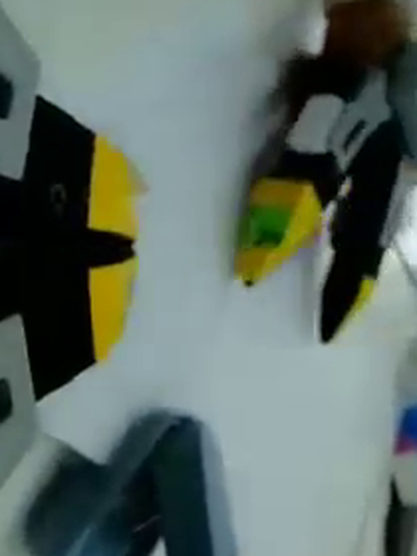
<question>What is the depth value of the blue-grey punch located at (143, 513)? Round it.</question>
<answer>About 4 inches.</answer>
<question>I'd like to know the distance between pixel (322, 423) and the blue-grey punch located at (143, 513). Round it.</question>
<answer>About 8 inches.</answer>
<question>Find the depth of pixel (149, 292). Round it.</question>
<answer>About 6 inches.</answer>
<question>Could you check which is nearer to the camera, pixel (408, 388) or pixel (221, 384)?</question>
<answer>Pixel (221, 384).</answer>
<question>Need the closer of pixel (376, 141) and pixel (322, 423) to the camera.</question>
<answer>Pixel (376, 141).</answer>
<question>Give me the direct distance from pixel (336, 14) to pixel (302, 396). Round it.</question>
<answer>About 10 inches.</answer>
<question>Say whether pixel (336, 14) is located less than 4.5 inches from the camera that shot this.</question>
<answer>No.</answer>
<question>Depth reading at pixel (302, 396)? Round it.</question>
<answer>About 10 inches.</answer>
